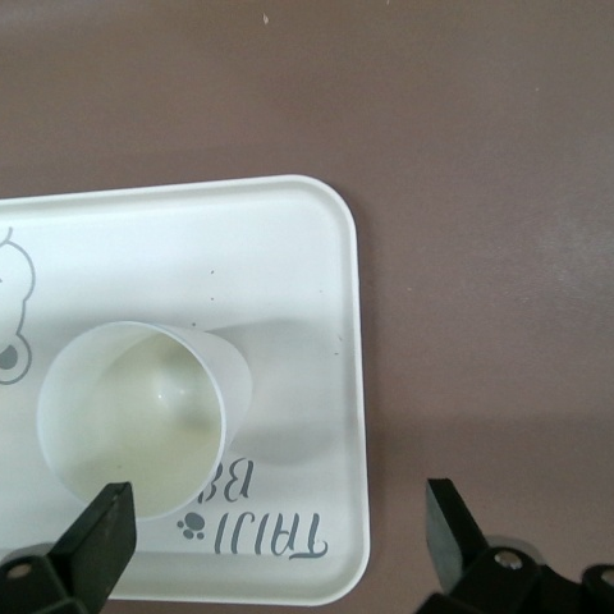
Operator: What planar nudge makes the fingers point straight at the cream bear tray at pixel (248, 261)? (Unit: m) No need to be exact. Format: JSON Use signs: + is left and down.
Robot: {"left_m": 0.02, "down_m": -0.07}
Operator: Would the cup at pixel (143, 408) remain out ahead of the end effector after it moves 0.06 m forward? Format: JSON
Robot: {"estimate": true}
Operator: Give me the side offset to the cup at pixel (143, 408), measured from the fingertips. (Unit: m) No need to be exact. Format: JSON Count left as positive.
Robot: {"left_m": 0.08}
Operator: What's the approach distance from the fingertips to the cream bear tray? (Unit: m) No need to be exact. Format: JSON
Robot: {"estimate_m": 0.11}
